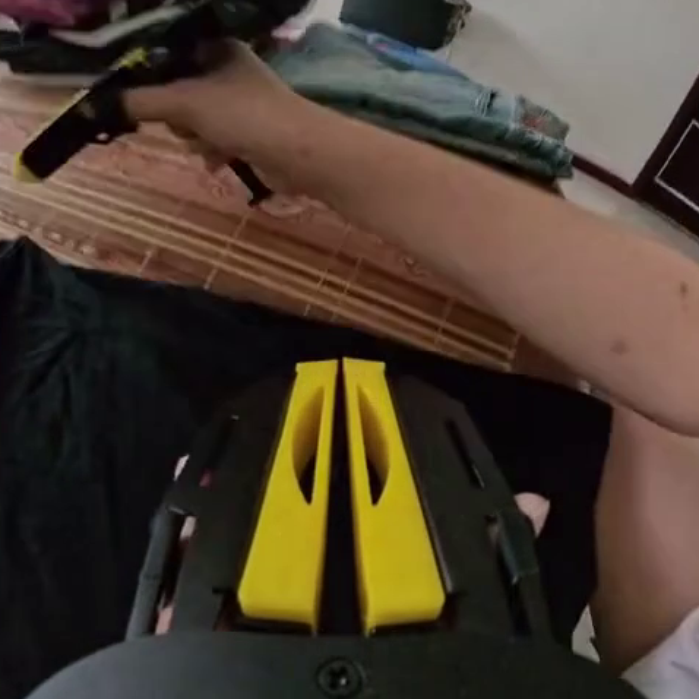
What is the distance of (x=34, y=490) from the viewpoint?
9.86 inches

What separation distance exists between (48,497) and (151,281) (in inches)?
8.88

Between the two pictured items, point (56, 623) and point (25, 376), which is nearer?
point (56, 623)

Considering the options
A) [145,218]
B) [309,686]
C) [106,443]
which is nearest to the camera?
[309,686]

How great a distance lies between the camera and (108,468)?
27.7 cm

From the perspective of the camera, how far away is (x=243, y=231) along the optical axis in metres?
0.436

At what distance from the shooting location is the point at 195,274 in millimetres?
398

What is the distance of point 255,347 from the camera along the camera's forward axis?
0.363 metres

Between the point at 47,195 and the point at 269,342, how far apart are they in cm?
35.9

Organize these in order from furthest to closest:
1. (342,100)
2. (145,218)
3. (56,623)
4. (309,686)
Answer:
(342,100) > (145,218) > (56,623) > (309,686)

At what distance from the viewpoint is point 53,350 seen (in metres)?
0.323

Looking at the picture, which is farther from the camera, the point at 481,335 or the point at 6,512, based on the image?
the point at 481,335

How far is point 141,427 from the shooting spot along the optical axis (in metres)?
0.302

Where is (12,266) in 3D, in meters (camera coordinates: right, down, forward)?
(-0.361, -0.093, 0.353)

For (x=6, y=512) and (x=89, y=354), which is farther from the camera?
(x=89, y=354)

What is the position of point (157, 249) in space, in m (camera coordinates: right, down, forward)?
(-0.203, -0.108, 0.405)

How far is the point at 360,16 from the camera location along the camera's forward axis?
6.443 ft

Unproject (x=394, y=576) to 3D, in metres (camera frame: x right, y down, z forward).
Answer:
(0.008, 0.039, 0.066)

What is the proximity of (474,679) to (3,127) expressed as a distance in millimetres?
817

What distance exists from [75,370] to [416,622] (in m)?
0.361

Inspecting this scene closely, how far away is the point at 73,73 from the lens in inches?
19.38

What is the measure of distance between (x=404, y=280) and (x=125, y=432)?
310 millimetres

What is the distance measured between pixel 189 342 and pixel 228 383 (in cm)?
5.7
